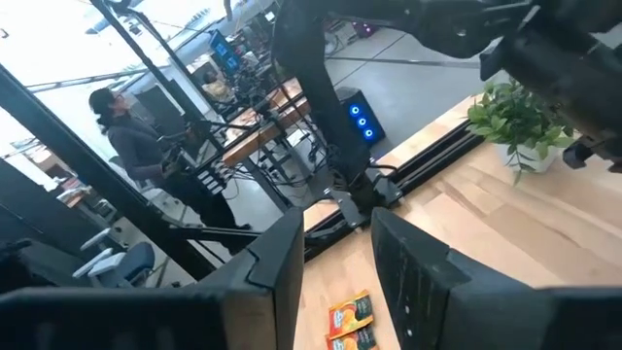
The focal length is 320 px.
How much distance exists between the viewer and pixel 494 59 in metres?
0.297

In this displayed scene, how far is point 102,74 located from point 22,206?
2578 millimetres

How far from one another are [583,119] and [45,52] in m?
5.512

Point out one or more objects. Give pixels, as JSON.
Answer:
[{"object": "person", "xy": [118, 127]}]

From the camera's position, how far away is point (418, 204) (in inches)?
24.17

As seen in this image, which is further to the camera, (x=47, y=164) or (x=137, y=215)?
(x=47, y=164)

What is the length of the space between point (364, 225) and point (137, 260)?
7.079ft

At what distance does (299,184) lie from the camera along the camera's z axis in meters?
2.941

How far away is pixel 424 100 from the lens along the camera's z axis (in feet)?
9.686

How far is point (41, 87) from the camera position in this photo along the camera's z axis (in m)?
4.227

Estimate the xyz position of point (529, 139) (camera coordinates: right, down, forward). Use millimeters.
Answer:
(315, -49, 450)

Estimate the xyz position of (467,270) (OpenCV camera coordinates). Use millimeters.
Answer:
(34, 21, 67)

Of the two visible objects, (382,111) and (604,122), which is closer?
(604,122)

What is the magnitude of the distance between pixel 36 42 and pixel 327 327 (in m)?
5.300

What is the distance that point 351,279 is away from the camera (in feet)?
1.850

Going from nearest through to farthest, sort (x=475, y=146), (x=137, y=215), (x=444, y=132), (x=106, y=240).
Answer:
1. (x=137, y=215)
2. (x=475, y=146)
3. (x=444, y=132)
4. (x=106, y=240)

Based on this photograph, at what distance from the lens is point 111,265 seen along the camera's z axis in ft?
5.796

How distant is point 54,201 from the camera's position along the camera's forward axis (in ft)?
9.106
